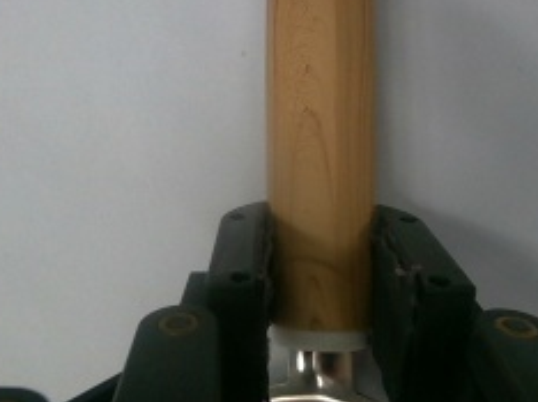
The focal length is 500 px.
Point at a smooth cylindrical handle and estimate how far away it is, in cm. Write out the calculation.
Pixel: (320, 35)
Edges: (270, 141), (373, 141)
Apparent size = 373 - 270 = 103 px
Real size: about 1.9 cm
Depth = focal length * real size / apparent size = 500 * 1.9 / 103 = 9.2 cm
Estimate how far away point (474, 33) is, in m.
0.107
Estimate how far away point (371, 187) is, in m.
0.089
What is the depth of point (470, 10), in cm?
10.7
